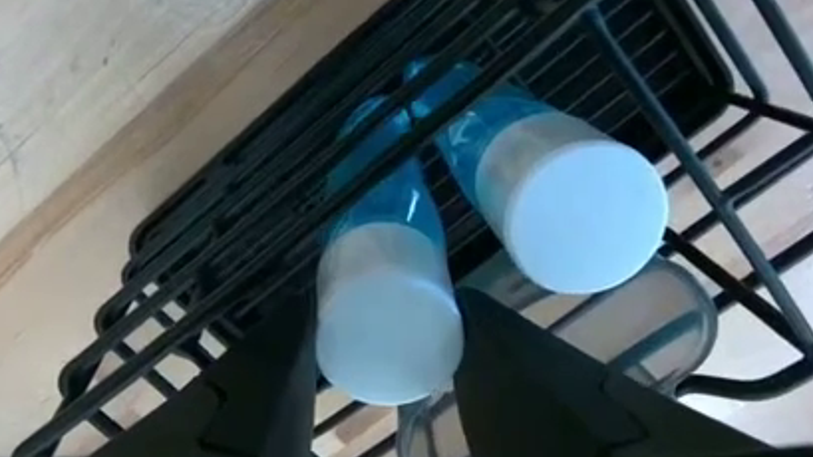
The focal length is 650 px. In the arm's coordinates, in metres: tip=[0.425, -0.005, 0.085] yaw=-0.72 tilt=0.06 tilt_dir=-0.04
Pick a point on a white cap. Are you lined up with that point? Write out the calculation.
White cap: pixel (390, 330)
Where the gripper would land: (394, 325)
Gap right in the image ≈ -0.003 m
Gap up in the image ≈ 0.008 m
Image right, in the arm's axes = (cos(yaw), sin(yaw)) = (cos(-0.72), sin(-0.72)) = (0.752, -0.659)
Image up, in the arm's axes = (-sin(yaw), cos(yaw)) = (0.659, 0.752)
Move = gap right × image right + gap up × image up = -0.003 × (0.752, -0.659) + 0.008 × (0.659, 0.752) = (0.003, 0.008) m
Target = tip + move = (0.425, -0.005) + (0.003, 0.008) = (0.428, 0.003) m
Length of the move = √(0.003² + 0.008²) = 0.009 m
Lined up (within 0.02 m)? 0.009 < 0.02, so yes
